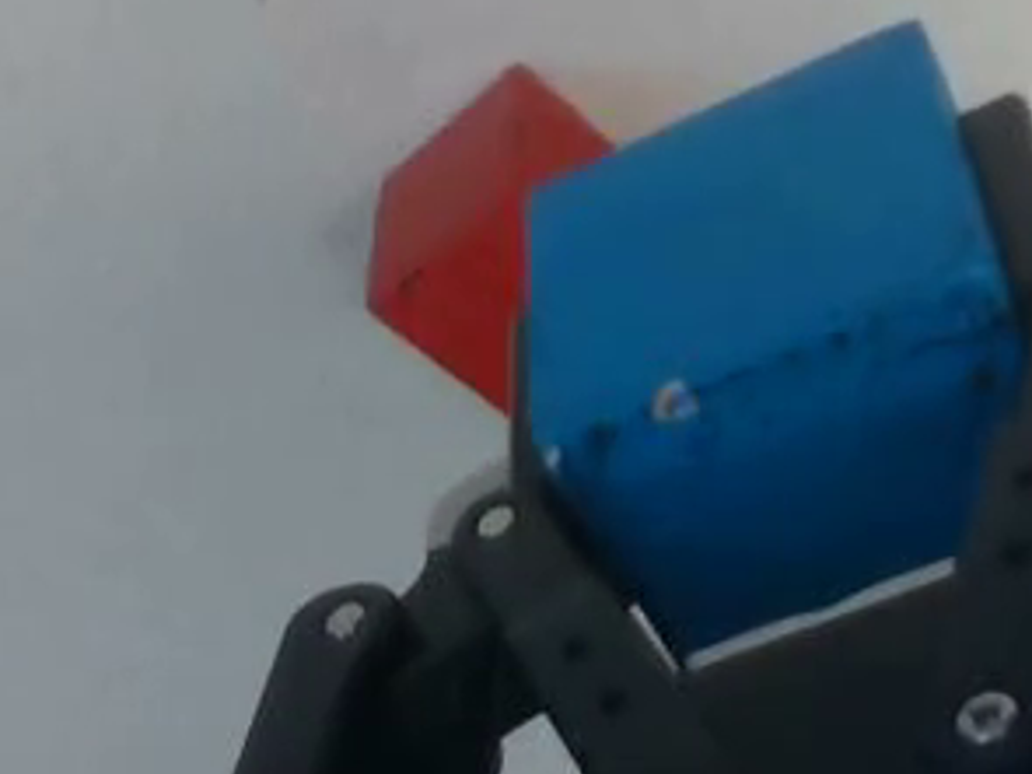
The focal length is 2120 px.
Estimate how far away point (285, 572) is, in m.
0.629
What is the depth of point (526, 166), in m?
0.475
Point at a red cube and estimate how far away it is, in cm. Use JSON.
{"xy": [460, 243], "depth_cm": 47.0}
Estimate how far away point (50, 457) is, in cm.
60.0
